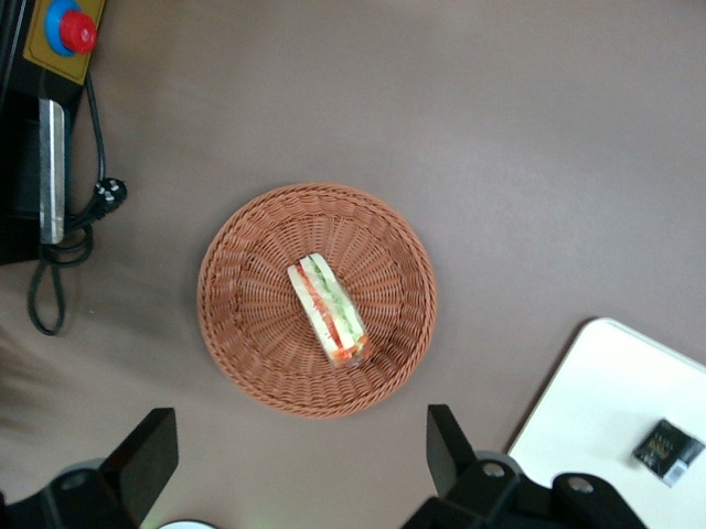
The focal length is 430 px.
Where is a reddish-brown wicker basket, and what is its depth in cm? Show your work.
Position in the image: (256, 330)
Edges: (198, 300), (436, 300)
Span in the image = 436 - 198 = 238 px
True span ~ 29.0 cm
Distance from the camera = focal length * true span / span in the image = 430 * 29.0 / 238 = 52.4 cm
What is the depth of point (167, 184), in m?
0.552
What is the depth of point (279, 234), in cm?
55.1
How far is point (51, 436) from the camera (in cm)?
60.0
